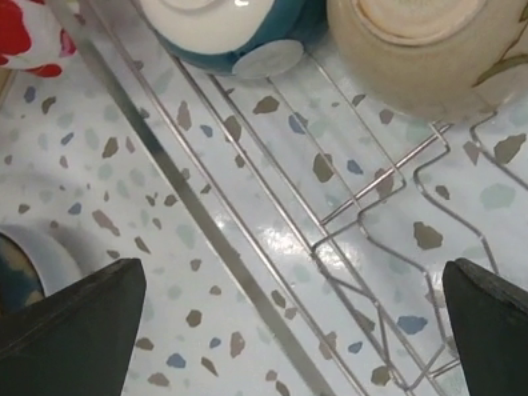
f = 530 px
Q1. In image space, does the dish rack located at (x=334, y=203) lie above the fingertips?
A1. Yep.

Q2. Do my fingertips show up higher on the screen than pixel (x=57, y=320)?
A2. Yep.

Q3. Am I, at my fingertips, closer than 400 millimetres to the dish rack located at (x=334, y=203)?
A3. Yep.

